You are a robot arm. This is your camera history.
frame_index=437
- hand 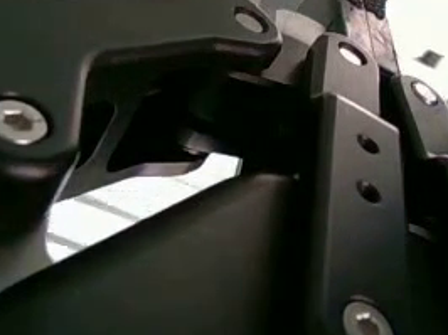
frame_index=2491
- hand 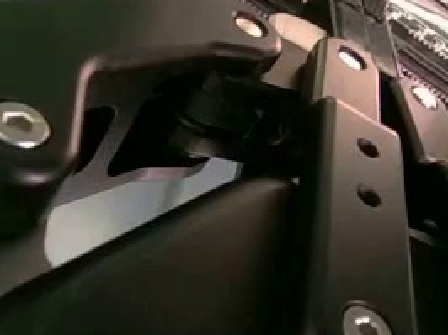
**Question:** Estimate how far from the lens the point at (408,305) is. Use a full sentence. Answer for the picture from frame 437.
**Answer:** The camera sees the point at (408,305) at a depth of 7 centimetres.

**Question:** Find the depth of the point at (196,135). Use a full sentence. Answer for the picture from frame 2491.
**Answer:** Seen from the camera, the point at (196,135) lies at a depth of 12 centimetres.

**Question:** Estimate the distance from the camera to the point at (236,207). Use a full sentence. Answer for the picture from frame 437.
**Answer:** As far as I can tell, the point at (236,207) is 9 centimetres from the camera.

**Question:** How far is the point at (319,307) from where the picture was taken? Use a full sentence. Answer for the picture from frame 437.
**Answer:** The point at (319,307) lies at roughly 7 centimetres from the camera.

